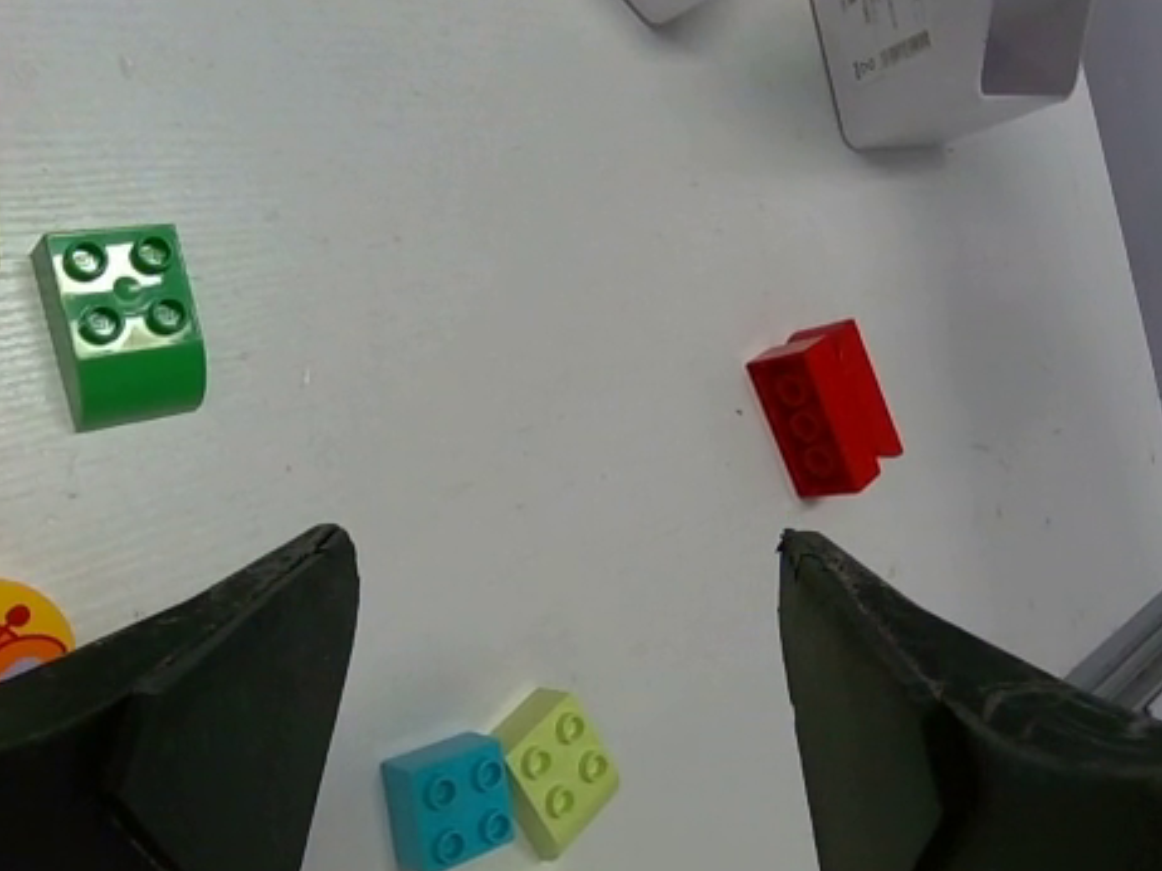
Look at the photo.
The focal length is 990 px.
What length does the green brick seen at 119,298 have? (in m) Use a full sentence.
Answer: Tip to tip, the green brick seen at 119,298 measures about 0.049 m.
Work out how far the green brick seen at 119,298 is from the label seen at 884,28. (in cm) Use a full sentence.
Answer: In the real scene, the green brick seen at 119,298 and the label seen at 884,28 are separated by 35.1 cm, point to point.
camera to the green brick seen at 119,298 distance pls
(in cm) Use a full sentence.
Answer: In camera coordinates, the green brick seen at 119,298 has a depth of 24.6 cm.
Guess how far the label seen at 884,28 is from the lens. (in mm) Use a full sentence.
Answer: The estimated depth of the label seen at 884,28 from the camera is 443 mm.
